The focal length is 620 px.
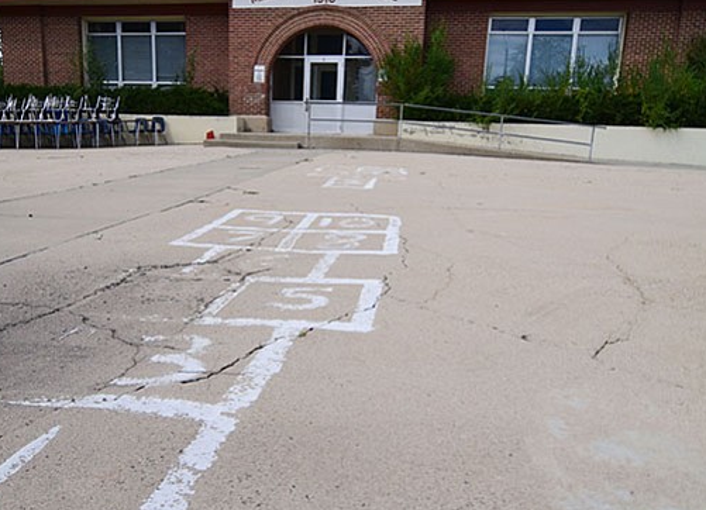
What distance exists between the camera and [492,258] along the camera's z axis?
5.33 meters

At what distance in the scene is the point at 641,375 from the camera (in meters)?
3.18

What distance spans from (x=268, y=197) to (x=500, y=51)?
13.3 m

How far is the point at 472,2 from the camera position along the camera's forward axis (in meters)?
18.5

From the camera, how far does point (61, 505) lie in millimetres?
2059

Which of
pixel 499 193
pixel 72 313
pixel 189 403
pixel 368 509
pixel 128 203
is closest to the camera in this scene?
pixel 368 509

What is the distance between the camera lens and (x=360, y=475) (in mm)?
2284

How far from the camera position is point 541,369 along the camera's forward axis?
127 inches

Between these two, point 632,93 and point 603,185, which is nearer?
point 603,185

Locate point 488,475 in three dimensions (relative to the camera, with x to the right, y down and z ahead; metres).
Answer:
(0.49, 0.80, 2.31)

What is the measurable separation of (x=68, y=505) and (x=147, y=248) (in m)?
3.54

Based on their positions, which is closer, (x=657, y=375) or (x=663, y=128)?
(x=657, y=375)

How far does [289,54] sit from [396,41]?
3.79 meters

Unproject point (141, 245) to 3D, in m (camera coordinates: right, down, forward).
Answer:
(-1.90, -0.08, 5.47)

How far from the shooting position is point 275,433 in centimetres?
254

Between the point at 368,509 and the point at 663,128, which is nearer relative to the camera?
the point at 368,509

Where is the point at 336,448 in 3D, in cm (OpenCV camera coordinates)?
(-7, 76, 245)

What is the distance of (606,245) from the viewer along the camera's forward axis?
19.2 feet

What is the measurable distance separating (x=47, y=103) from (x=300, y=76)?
7737mm

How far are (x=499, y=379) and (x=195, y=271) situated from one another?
2621 millimetres

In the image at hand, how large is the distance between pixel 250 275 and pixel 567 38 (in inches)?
668

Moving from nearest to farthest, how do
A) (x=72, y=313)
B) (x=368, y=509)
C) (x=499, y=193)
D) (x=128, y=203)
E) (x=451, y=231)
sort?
(x=368, y=509), (x=72, y=313), (x=451, y=231), (x=128, y=203), (x=499, y=193)

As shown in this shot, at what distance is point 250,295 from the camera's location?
4262mm
